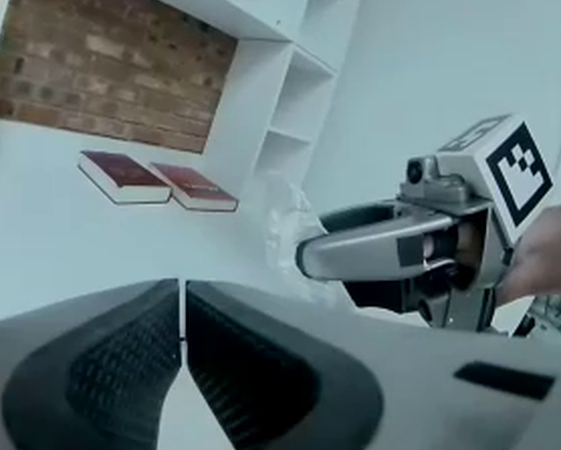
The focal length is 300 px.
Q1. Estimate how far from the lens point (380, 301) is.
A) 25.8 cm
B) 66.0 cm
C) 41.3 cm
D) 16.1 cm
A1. A

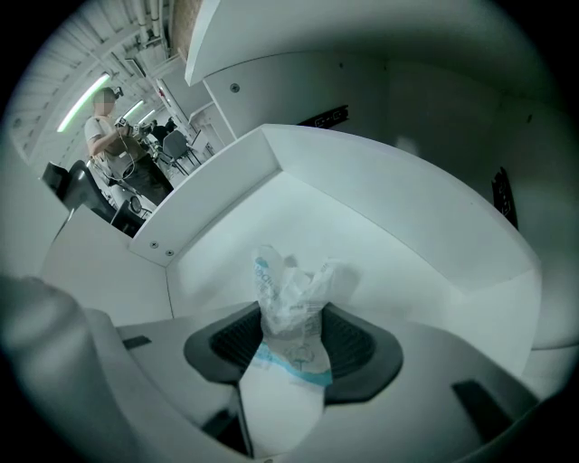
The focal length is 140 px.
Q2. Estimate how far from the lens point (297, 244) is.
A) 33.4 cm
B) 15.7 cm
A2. B

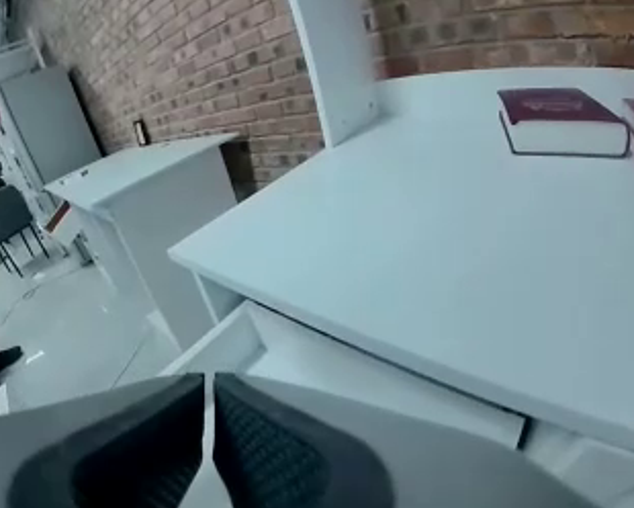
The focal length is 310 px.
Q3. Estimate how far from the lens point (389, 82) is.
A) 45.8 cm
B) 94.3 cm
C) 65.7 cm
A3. C

